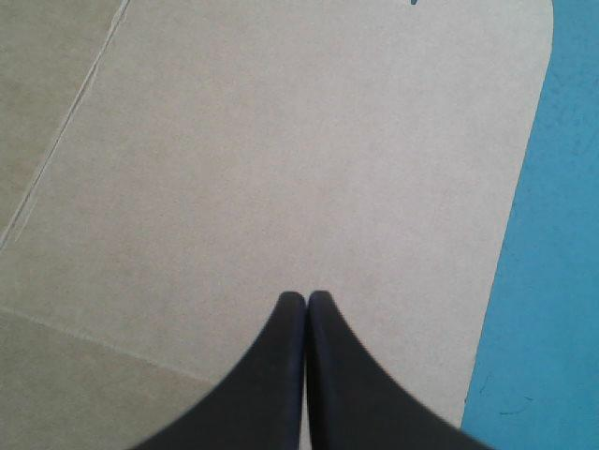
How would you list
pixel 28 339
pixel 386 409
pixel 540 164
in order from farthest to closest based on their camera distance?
pixel 540 164, pixel 28 339, pixel 386 409

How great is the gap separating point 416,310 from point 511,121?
144mm

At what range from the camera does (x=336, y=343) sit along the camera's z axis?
0.091m

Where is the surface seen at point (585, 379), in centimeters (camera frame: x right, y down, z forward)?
(17.1, 10.5, 27.8)

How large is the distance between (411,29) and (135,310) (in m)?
0.259

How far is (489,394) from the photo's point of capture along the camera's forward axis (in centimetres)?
27.3

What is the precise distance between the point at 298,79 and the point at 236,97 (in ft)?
0.142

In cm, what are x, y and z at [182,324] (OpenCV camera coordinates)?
(-6.7, 7.1, 27.0)

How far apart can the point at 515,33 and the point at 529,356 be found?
0.219 m

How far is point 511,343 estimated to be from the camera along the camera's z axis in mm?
280

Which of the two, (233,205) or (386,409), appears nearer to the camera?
(386,409)

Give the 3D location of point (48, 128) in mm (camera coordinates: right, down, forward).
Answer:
(-157, -46, 292)

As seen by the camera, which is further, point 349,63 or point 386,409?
point 349,63

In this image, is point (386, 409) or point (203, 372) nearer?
point (386, 409)

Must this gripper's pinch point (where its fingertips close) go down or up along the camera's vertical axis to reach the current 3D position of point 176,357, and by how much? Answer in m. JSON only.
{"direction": "down", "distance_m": 0.056}

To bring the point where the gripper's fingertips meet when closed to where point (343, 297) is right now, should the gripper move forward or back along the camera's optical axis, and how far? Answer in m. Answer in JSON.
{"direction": "forward", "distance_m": 0.157}

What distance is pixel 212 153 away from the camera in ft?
0.970

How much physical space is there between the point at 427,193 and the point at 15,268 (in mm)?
252

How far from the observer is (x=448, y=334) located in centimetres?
27.9

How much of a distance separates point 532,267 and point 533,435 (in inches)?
3.82

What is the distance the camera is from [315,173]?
29.7 cm

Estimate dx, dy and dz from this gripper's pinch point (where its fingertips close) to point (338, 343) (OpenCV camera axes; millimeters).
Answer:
(6, -5, -31)

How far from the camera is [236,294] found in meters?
0.276

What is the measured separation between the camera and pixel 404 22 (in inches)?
12.90

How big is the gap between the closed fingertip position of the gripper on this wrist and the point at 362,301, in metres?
0.164

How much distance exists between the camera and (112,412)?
0.257 meters

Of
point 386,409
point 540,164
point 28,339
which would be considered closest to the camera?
point 386,409
